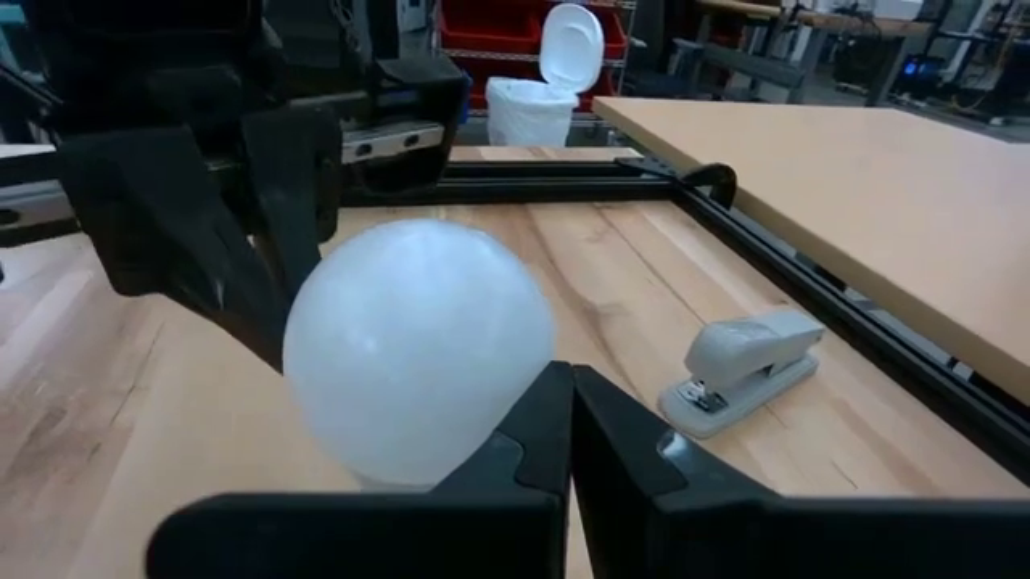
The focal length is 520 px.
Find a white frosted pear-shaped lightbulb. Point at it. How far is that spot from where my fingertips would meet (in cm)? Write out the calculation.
Where the fingertips would meet: pixel (566, 379), depth ≈ 10.9 cm
White frosted pear-shaped lightbulb: pixel (420, 344), depth ≈ 10.5 cm
Forward = object depth - fingertip depth = 10.5 - 10.9 = -0.4 cm
Right of the fingertips ≈ -3.0 cm
Down from the fingertips ≈ -0.8 cm
Total distance = √(forward² + right² + down²) = √((-0.4)² + (-3.0)² + (-0.8)²) = 3.1 cm
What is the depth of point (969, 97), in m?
4.79
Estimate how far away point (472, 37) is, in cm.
273.4
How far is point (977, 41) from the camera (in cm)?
476.3
